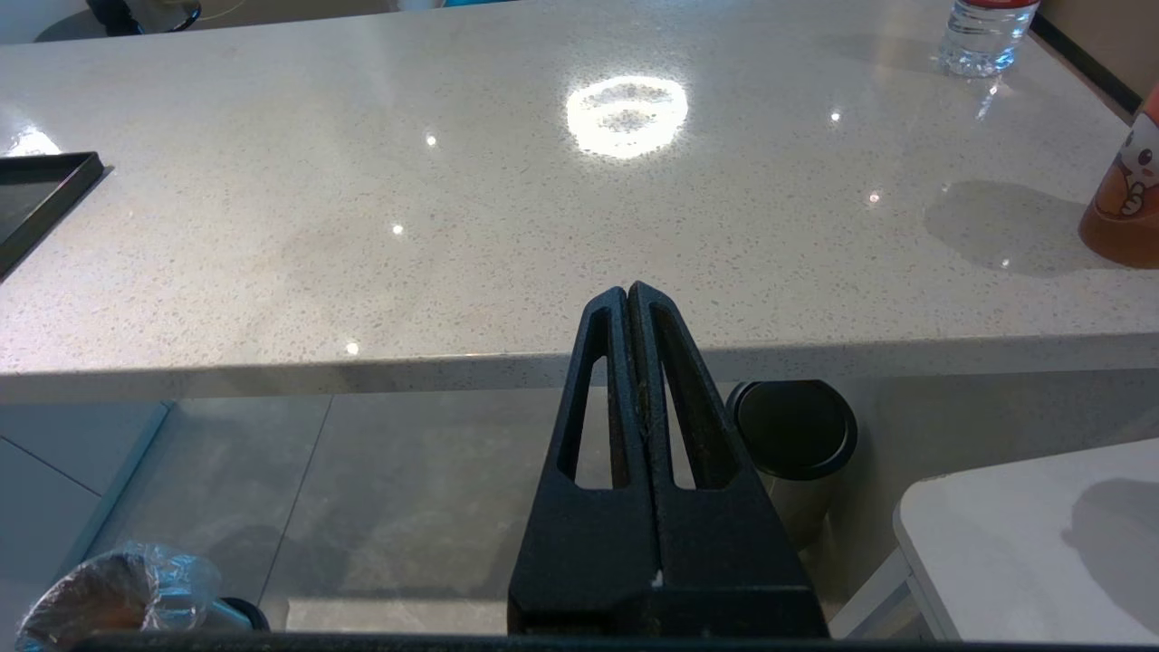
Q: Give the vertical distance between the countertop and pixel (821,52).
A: 0.0 cm
